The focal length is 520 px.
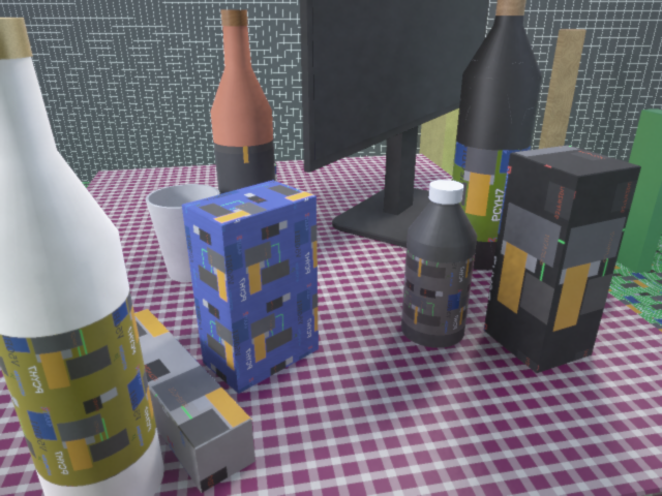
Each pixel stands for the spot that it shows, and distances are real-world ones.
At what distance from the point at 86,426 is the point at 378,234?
1.637ft

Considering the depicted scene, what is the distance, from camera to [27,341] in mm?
269

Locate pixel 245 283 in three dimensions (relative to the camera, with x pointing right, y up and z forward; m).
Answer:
(-0.068, -0.029, 0.413)

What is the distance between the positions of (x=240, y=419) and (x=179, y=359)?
3.60 inches

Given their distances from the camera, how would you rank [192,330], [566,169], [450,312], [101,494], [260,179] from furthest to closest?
[260,179] > [192,330] > [450,312] > [566,169] > [101,494]

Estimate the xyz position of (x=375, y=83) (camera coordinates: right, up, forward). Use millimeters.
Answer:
(55, 200, 626)

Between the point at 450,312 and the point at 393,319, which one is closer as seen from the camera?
the point at 450,312

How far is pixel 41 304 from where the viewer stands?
262 mm

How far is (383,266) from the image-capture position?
0.667 m

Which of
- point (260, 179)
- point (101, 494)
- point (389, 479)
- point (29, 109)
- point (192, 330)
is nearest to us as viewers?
point (29, 109)

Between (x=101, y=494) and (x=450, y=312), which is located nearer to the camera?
(x=101, y=494)

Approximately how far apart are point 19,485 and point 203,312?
7.00 inches

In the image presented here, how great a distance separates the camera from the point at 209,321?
447 mm

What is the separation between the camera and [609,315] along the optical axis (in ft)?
1.837

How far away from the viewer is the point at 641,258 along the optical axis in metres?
2.405

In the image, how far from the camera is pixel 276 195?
0.436 meters

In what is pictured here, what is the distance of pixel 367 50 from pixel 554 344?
375 mm

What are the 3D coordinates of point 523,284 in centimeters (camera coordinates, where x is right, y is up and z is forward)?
(17.5, -3.3, 46.6)

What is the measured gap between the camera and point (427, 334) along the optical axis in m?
0.503

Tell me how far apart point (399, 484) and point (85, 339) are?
0.232m

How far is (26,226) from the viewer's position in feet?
0.830

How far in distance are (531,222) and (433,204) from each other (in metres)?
0.085
